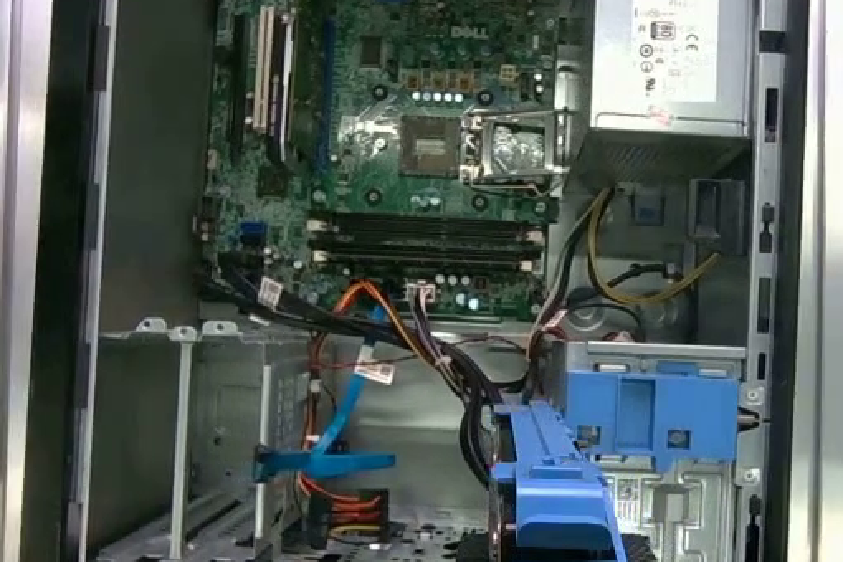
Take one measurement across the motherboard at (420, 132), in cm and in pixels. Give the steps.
Physical size ≈ 23.8 cm
Edges: (211, 115), (547, 143)
Size in the image = √((547 − 211)² + (143 − 115)²) = 337 px
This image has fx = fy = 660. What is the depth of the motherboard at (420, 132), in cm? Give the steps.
Distance from the camera = focal length × physical size / size in the image = 660 × 23.8 / 337 = 46.6 cm
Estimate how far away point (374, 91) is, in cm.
46.2
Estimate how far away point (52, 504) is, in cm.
30.0
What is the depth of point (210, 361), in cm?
46.9
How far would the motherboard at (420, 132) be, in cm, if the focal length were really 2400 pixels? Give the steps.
Distance from the camera = focal length × physical size / size in the image = 2400 × 23.8 / 337 = 169.5 cm
